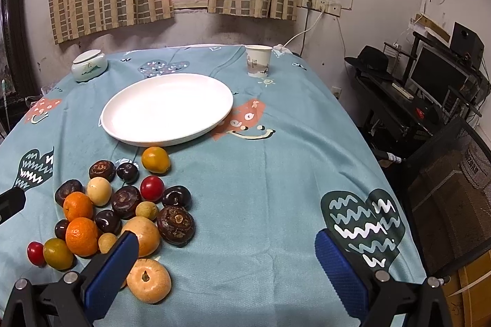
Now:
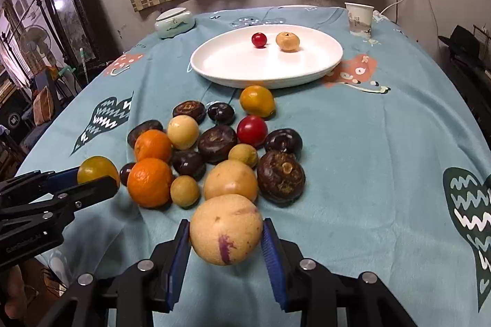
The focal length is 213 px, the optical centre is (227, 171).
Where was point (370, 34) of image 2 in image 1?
[266, 73]
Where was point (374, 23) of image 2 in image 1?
[273, 60]
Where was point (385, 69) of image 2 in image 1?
[271, 113]
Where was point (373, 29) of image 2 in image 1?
[271, 67]
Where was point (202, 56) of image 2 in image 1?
[110, 113]
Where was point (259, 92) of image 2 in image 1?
[156, 153]
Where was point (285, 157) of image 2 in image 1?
[176, 211]
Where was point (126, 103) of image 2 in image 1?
[48, 158]
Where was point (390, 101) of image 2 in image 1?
[271, 144]
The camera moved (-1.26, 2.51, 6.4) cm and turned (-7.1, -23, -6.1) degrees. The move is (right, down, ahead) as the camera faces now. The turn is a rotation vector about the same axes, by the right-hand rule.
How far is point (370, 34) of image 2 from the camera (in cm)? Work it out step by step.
Match in image 1: (266, 73)
Lens distortion: too large to triangulate
Depth by eye ≈ 33.0 cm
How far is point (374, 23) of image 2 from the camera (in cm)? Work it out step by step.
Match in image 1: (273, 60)
Lens distortion: too large to triangulate
Depth by eye ≈ 37.2 cm
